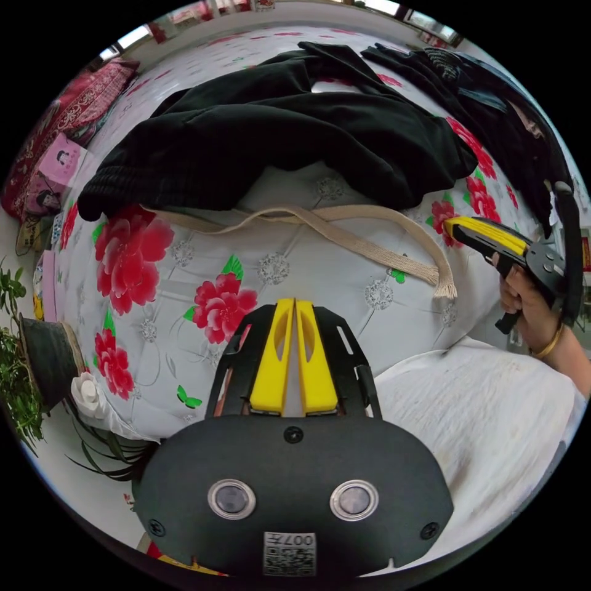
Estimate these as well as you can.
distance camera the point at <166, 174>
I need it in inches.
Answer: 3.8 inches
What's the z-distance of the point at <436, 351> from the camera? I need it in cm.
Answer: 16.1 centimetres
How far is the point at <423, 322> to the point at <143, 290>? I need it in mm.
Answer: 333 millimetres
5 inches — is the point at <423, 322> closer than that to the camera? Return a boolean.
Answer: false
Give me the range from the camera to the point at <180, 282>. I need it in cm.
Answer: 16.3 centimetres
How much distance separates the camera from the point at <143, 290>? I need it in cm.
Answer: 16.2 centimetres
